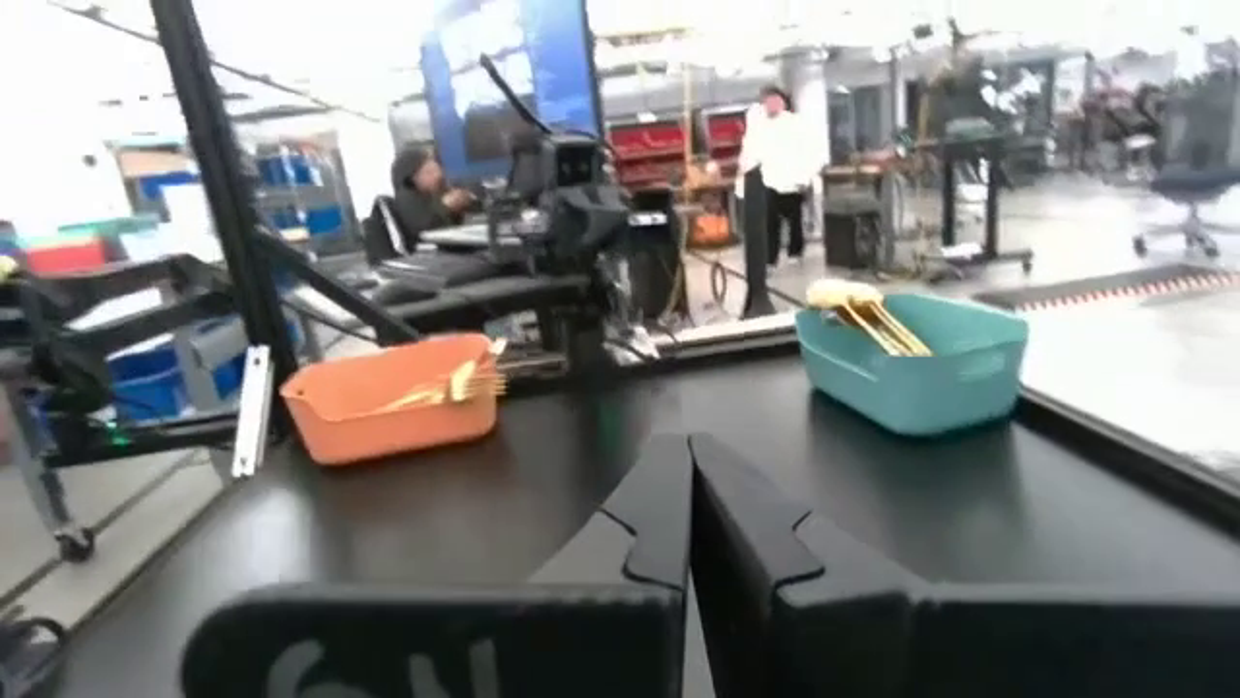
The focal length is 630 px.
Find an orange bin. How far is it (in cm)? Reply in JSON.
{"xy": [341, 390], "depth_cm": 70.2}
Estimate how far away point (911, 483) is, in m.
0.47
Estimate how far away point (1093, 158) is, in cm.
405.4
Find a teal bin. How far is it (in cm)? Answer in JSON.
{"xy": [927, 396], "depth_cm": 51.2}
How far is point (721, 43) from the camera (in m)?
3.65
